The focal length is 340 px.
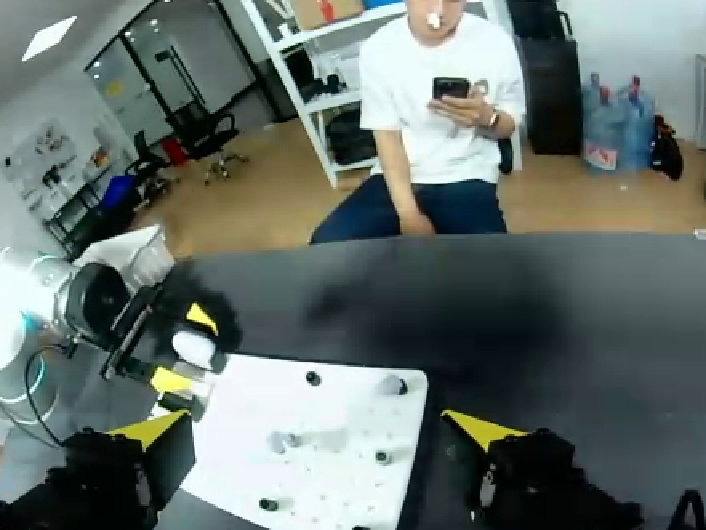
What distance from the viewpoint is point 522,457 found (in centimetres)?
6.1

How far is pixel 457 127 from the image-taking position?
836mm

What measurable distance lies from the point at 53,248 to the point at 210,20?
3656mm

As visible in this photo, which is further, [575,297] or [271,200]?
[271,200]

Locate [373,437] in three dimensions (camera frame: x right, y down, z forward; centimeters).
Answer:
(1.8, 13.5, 24.1)

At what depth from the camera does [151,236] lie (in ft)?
1.704

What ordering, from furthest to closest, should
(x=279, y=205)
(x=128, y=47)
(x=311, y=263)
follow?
(x=128, y=47)
(x=279, y=205)
(x=311, y=263)

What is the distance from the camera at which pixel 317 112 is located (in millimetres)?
2152

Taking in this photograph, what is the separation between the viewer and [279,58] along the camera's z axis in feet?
5.198

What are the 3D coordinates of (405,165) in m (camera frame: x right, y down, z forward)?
(0.155, -0.290, 0.953)

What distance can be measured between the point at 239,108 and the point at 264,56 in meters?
1.299

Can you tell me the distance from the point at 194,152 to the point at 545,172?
116.66 inches

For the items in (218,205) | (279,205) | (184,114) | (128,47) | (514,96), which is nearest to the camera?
(514,96)

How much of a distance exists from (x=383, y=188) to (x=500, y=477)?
981mm

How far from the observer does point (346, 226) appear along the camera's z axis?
94.1 cm

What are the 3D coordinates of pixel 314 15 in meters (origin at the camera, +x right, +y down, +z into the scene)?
(-0.155, -1.229, 1.317)

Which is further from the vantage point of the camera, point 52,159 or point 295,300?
point 52,159

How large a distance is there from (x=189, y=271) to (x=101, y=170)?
182.90 inches

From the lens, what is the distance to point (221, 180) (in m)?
3.037

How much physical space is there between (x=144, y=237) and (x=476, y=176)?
83.9cm

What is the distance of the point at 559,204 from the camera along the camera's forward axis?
4.667 feet

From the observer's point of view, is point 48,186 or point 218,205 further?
point 48,186

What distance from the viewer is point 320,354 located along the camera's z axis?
327 millimetres
